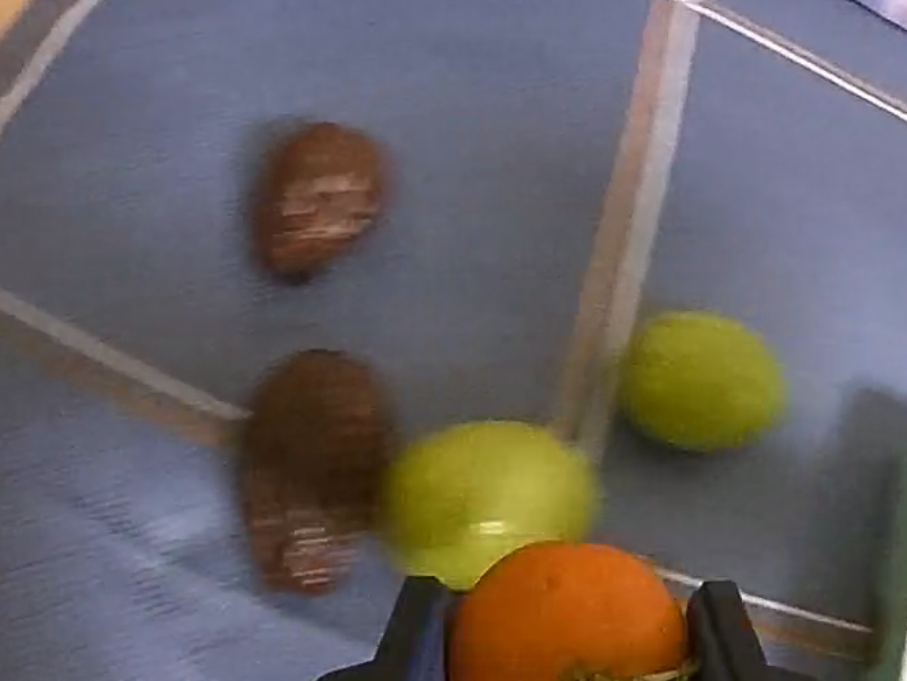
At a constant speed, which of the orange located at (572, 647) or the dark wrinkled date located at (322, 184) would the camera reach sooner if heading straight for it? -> the orange
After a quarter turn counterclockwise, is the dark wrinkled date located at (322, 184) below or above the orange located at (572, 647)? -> below
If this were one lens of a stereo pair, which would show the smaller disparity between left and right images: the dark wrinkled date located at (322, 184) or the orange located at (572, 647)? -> the dark wrinkled date
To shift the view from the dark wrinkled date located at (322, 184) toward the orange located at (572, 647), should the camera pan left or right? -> right
